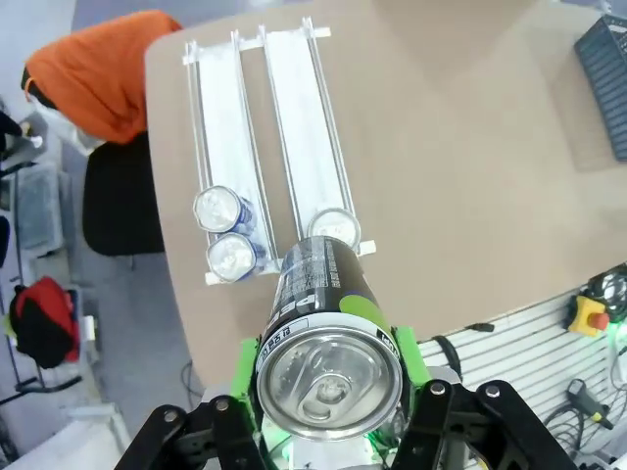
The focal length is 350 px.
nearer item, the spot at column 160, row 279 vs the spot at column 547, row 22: the spot at column 547, row 22
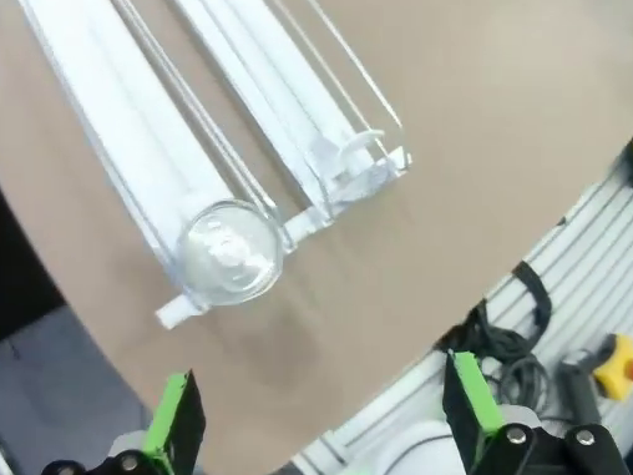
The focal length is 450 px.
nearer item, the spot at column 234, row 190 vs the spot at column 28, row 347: the spot at column 234, row 190
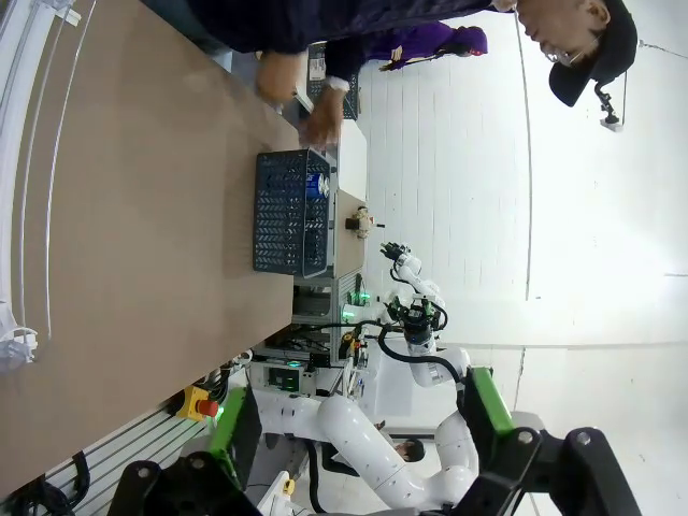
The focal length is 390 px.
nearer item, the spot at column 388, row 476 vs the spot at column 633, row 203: the spot at column 388, row 476
